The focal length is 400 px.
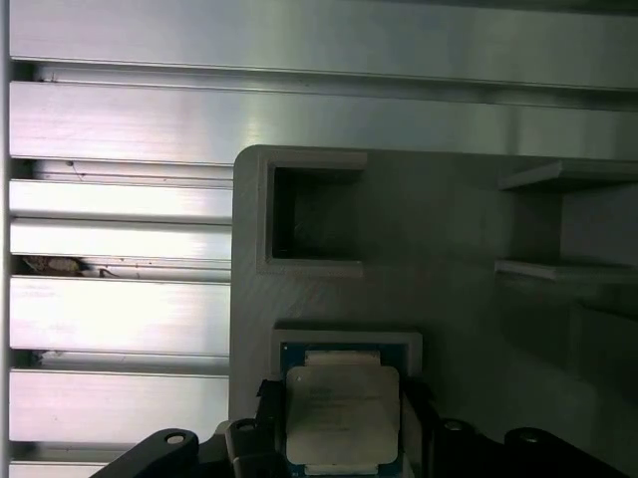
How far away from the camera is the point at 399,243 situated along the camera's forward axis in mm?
159

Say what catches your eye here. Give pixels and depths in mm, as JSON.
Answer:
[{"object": "cpu", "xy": [342, 404], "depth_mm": 142}, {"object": "grey holder block", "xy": [459, 218], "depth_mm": 159}]

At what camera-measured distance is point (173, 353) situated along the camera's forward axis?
166mm

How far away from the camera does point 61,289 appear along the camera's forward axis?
0.163 meters

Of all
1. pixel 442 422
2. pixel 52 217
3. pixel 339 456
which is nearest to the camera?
pixel 442 422

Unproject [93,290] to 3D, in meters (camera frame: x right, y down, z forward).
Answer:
(-0.094, 0.019, 0.164)

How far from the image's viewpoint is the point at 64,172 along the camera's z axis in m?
0.163

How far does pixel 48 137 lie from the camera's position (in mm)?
160

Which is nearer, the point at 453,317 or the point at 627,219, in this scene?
the point at 627,219

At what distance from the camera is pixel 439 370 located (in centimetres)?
16.2

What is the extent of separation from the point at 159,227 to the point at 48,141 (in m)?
0.057

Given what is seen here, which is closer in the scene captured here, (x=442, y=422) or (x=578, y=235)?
(x=442, y=422)

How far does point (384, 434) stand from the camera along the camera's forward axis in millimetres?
143

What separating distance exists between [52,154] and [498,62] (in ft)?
0.620

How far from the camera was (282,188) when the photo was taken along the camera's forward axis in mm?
140

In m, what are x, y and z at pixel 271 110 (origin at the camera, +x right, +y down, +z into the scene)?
(-0.019, -0.055, 0.161)

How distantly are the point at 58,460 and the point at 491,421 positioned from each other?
0.186 meters

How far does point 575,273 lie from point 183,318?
0.146 metres
